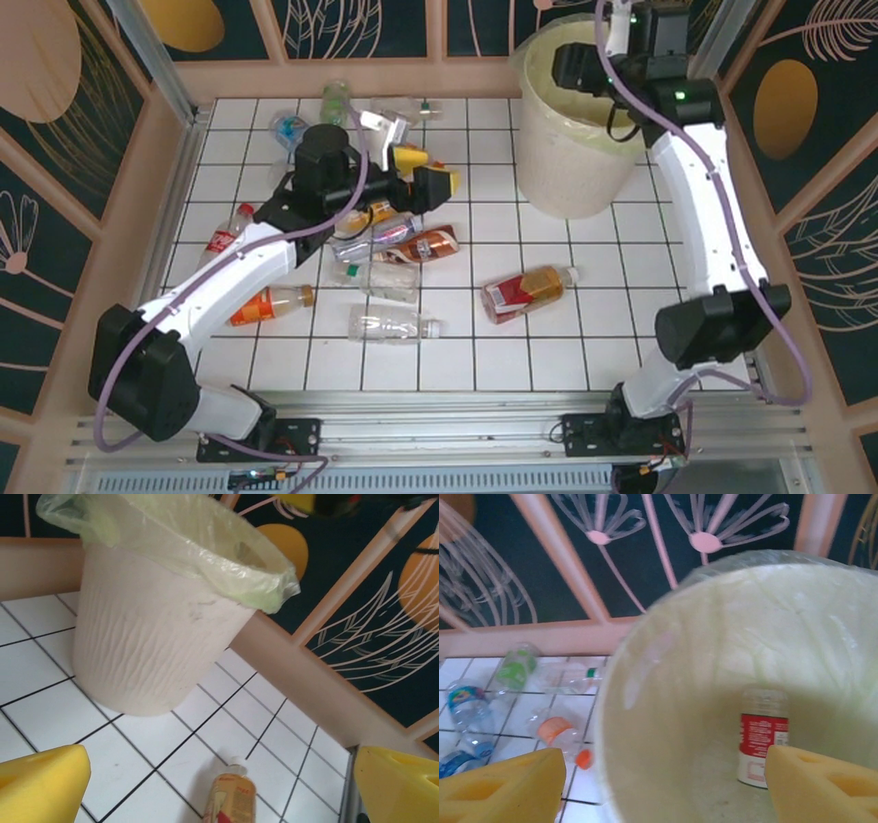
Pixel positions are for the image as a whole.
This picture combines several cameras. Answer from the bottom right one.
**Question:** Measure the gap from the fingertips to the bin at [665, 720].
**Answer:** 22.0 cm

